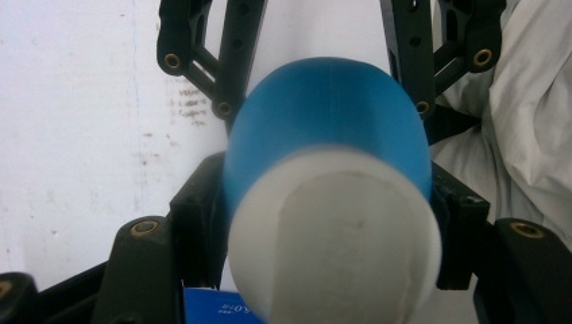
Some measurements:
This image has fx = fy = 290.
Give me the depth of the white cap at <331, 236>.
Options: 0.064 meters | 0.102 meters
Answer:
0.064 meters
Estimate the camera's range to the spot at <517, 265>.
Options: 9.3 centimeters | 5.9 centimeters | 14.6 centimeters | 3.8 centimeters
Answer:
5.9 centimeters
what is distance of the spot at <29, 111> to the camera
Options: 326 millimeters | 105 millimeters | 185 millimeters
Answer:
326 millimeters
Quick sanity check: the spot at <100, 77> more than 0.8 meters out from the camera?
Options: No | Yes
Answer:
No
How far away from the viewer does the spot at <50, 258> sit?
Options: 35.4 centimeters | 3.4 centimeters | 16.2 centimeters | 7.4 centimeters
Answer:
35.4 centimeters
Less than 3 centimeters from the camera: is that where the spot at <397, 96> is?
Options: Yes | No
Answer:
No
